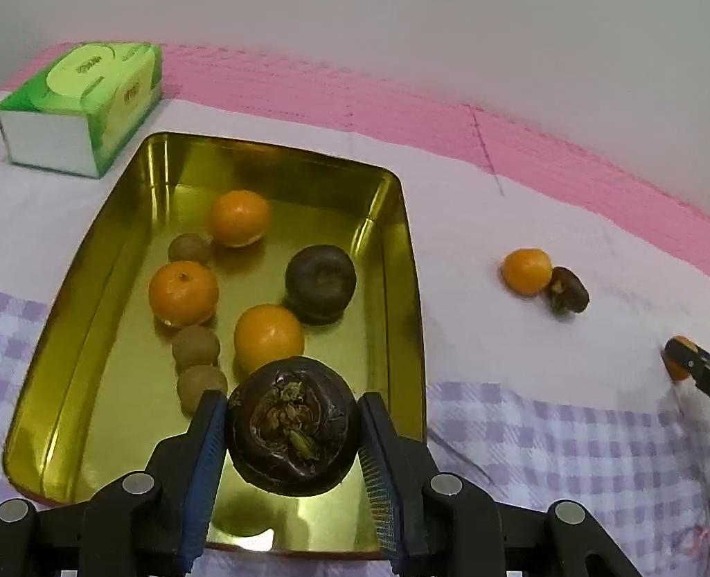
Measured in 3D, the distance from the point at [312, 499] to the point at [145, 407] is 9.8 centimeters.
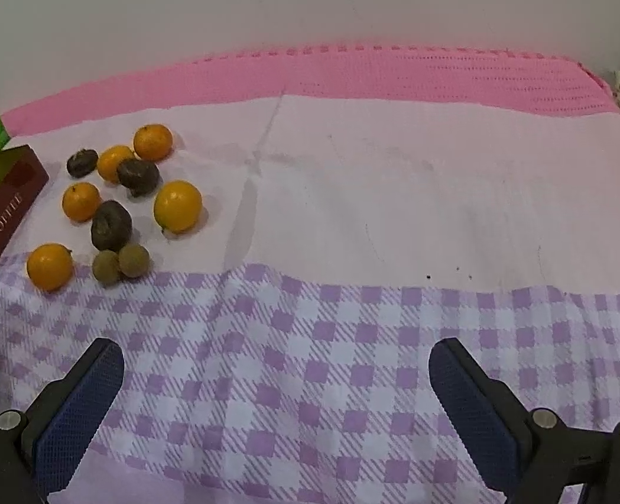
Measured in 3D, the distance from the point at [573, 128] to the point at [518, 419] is 39.3 centimeters.
